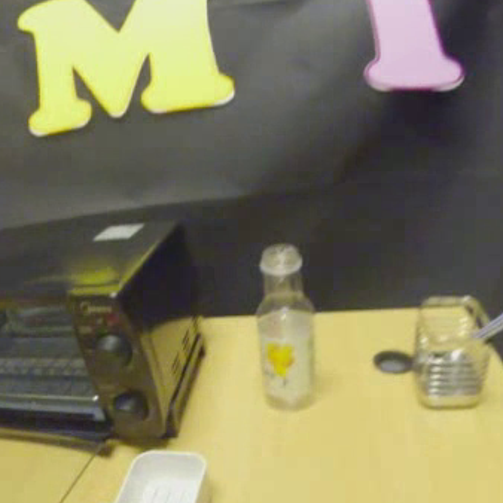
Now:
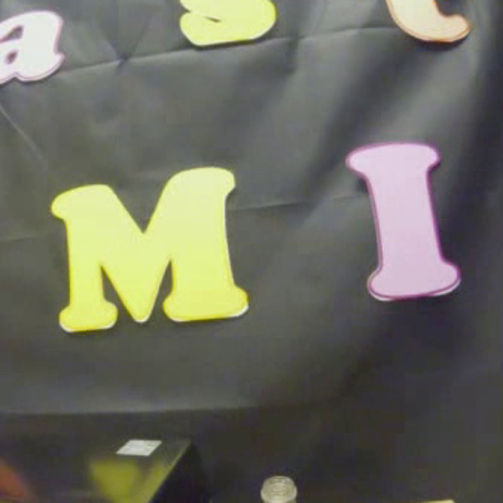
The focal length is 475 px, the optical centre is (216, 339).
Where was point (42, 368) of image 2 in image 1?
[11, 180]
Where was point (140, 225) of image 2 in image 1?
[114, 26]
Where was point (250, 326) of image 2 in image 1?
[237, 114]
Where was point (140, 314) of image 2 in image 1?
[116, 109]
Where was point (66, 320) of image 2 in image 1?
[36, 124]
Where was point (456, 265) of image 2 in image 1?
[459, 63]
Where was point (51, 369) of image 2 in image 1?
[21, 180]
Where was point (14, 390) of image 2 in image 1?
out of view
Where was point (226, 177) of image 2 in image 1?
out of view
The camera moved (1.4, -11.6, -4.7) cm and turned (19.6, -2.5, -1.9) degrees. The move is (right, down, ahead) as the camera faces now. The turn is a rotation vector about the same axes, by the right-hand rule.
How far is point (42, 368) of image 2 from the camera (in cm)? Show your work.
Same point in image 1: (11, 180)
Lens distortion: too large to triangulate
Depth ≈ 88.9 cm
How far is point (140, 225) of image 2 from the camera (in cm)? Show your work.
Same point in image 1: (114, 26)
Lens distortion: too large to triangulate
Depth ≈ 81.9 cm
